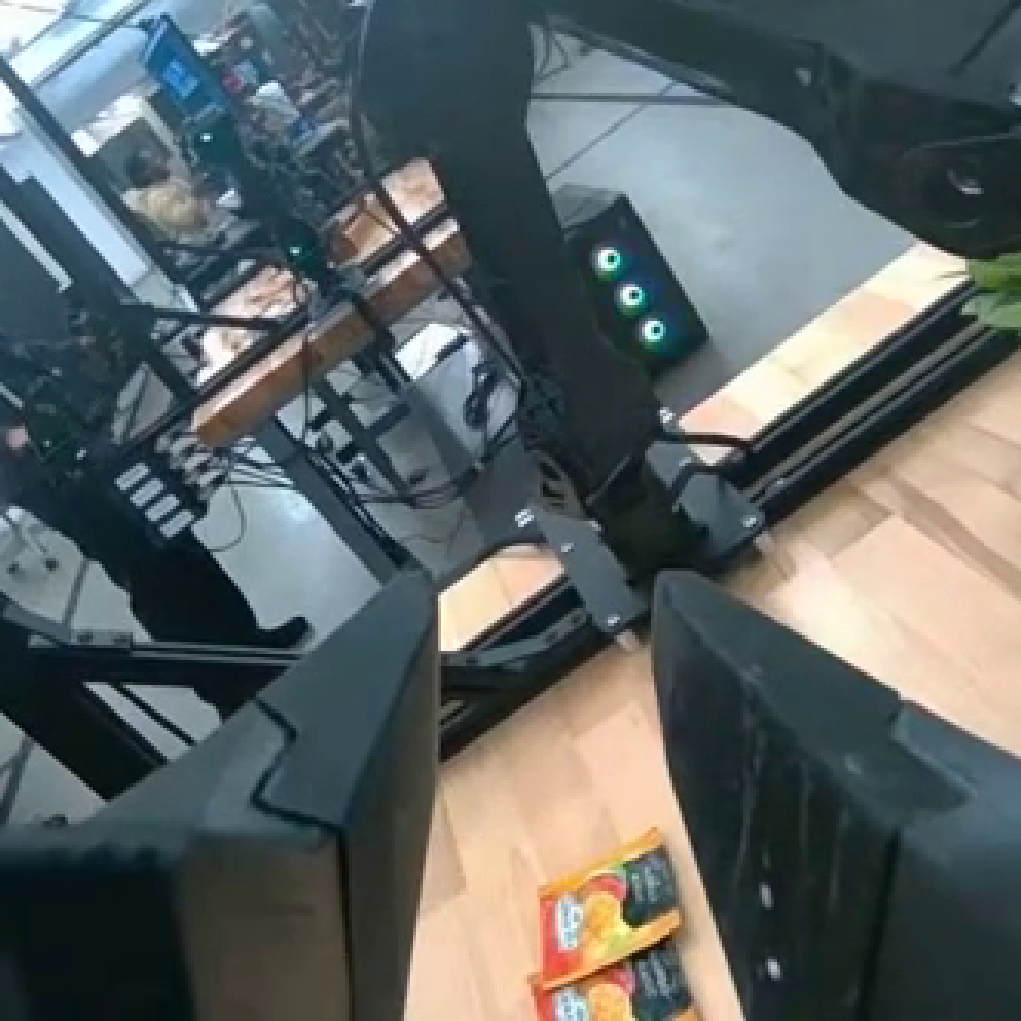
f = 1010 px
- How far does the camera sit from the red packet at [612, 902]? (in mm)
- approx. 498 millimeters
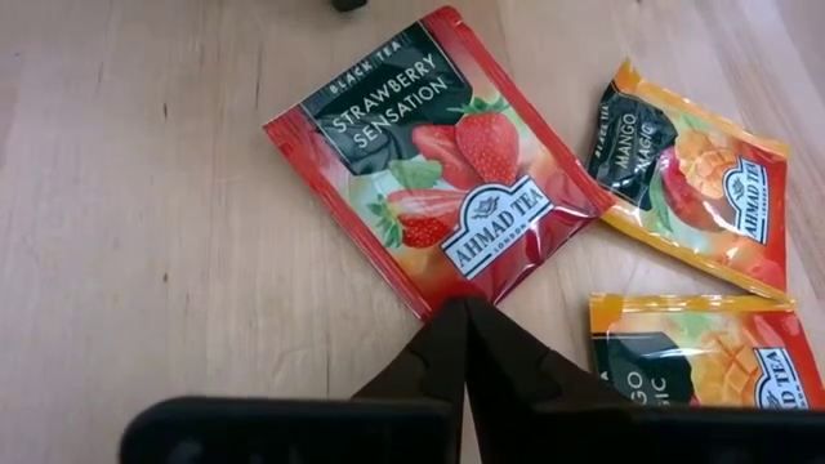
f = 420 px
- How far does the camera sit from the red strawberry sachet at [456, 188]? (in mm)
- approx. 111 millimeters
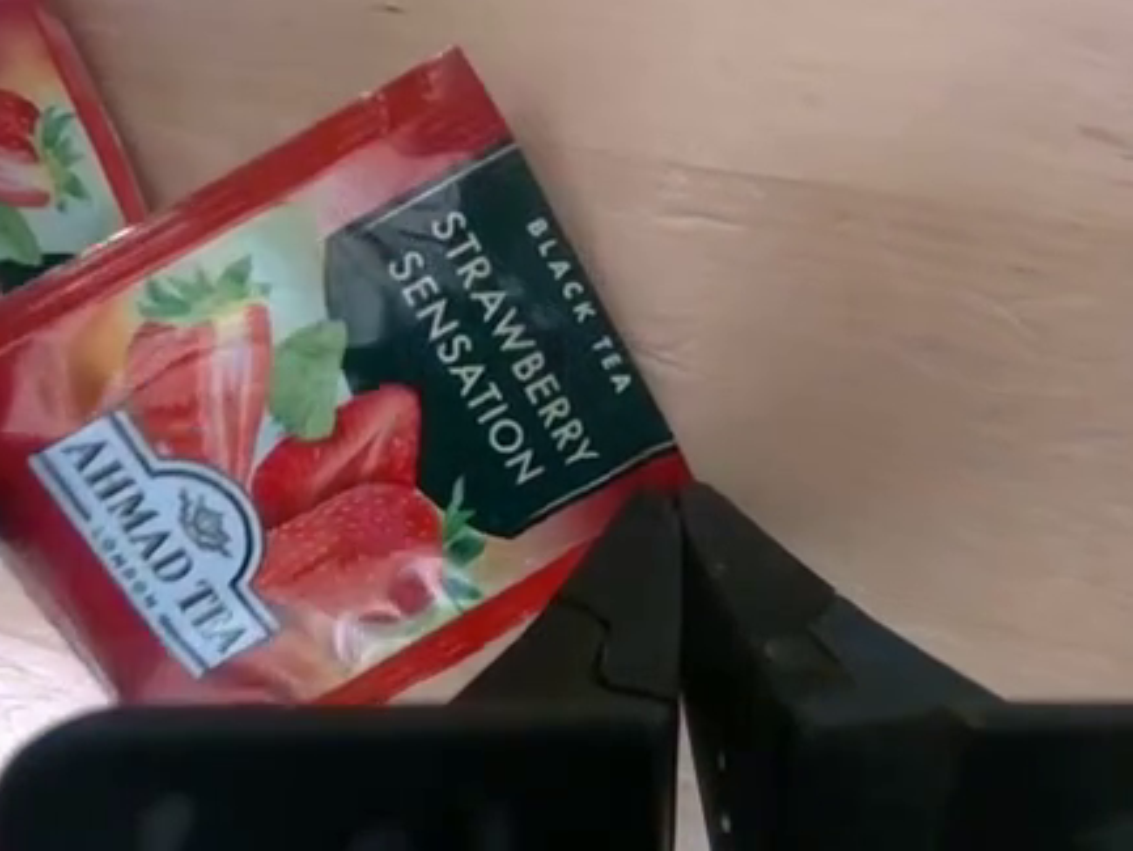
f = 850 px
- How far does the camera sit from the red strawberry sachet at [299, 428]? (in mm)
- approx. 96 millimeters
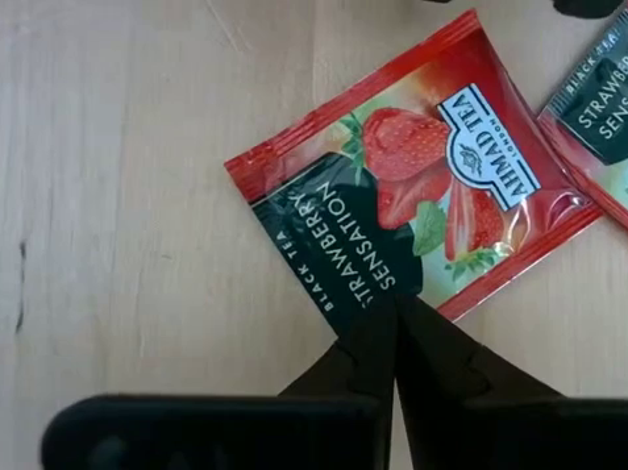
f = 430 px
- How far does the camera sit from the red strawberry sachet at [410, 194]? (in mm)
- approx. 108 millimeters
